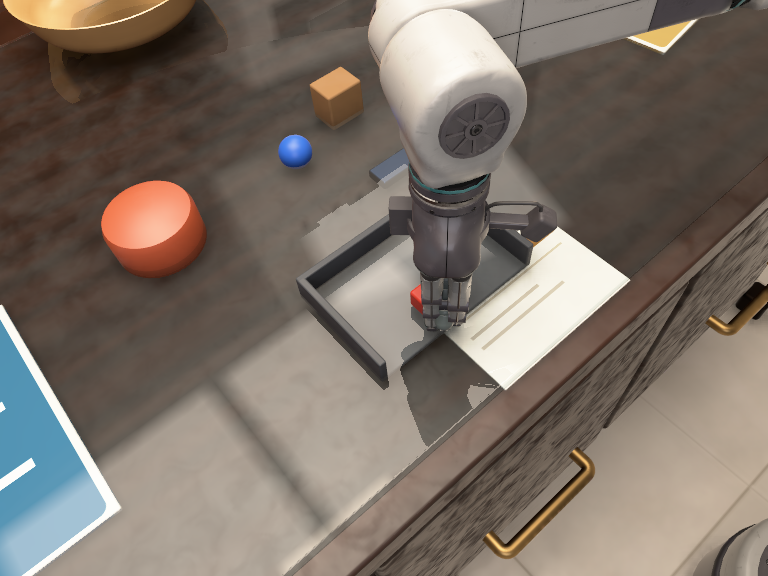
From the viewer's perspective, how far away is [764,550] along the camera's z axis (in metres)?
0.956

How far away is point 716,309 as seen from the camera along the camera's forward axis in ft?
3.861

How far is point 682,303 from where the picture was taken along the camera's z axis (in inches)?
33.01

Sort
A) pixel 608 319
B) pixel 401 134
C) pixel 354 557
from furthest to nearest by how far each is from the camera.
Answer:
1. pixel 608 319
2. pixel 354 557
3. pixel 401 134

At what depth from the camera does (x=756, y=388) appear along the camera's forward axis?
4.487 ft

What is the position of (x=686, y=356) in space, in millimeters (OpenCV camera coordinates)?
(684, 155, 1421)

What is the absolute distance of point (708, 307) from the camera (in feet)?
3.500

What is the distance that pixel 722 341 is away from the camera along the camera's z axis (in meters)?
1.435

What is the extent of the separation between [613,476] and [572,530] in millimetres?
144

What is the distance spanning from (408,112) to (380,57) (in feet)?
0.226

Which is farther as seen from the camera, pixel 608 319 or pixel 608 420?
pixel 608 420

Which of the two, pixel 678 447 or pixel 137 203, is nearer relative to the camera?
pixel 137 203

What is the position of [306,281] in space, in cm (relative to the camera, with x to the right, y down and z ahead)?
(-7.5, -0.6, 61.1)

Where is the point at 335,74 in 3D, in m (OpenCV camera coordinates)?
(-0.059, -0.259, 0.761)

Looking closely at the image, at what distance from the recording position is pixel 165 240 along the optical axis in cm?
64.1

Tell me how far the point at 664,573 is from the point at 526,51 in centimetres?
109.8

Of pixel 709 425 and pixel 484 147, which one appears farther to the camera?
pixel 709 425

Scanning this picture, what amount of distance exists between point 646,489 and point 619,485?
0.052 meters

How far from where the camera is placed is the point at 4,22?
208.9 centimetres

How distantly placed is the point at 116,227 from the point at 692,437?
1.200m

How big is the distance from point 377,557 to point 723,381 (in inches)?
45.25

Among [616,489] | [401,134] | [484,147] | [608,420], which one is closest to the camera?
[484,147]

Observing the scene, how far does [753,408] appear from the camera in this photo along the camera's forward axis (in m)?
1.343
